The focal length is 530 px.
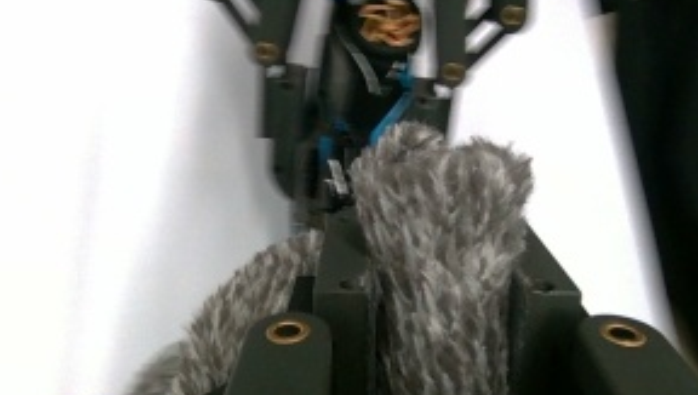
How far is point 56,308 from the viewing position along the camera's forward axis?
0.635 ft

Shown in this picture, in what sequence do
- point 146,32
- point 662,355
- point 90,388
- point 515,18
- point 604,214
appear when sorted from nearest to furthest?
point 662,355 < point 515,18 < point 90,388 < point 604,214 < point 146,32

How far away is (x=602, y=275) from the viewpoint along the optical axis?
0.20 m

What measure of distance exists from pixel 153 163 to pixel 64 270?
5.1 cm

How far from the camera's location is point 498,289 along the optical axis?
8.1 cm

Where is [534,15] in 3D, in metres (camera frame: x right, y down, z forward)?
(0.086, -0.084, 0.242)

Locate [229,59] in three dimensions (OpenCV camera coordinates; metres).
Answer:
(-0.051, -0.059, 0.230)

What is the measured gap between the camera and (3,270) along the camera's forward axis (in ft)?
0.65

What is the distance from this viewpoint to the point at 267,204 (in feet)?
0.68

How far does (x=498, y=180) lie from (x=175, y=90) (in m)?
0.17

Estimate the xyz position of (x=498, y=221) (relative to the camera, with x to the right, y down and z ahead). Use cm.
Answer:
(2.5, 0.4, 8.5)

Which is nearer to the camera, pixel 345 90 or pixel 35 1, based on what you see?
pixel 345 90

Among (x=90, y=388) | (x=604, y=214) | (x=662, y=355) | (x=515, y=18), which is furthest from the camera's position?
(x=604, y=214)

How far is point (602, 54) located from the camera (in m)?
0.35

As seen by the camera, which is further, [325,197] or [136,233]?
[136,233]

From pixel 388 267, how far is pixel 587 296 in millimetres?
145

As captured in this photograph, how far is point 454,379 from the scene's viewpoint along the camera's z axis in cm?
7.7

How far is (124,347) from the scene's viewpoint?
19.0 cm

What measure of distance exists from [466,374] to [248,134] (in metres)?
0.16

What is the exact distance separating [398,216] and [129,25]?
0.644 ft

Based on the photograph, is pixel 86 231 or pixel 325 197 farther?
pixel 86 231

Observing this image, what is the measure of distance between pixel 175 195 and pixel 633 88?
0.28 meters

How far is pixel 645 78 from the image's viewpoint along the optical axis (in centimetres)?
32.8
